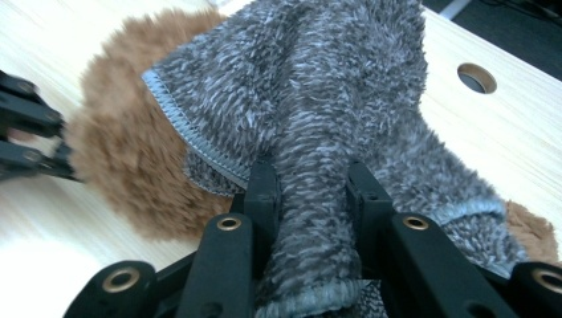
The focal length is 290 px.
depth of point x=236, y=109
Close to 102mm.

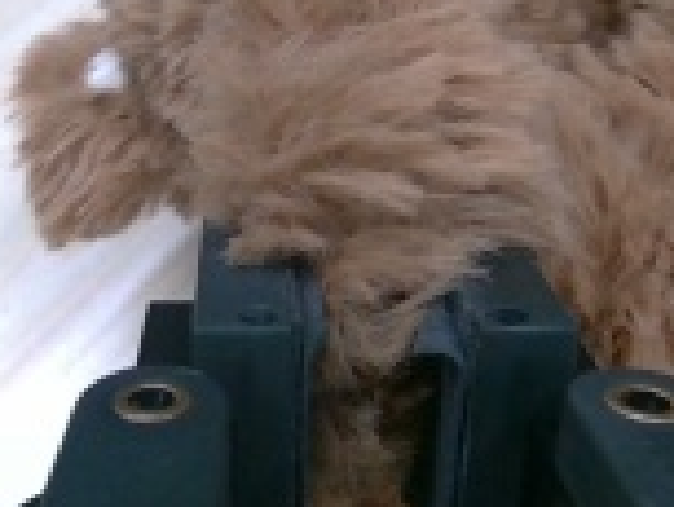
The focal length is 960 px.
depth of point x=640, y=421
Close to 72mm.

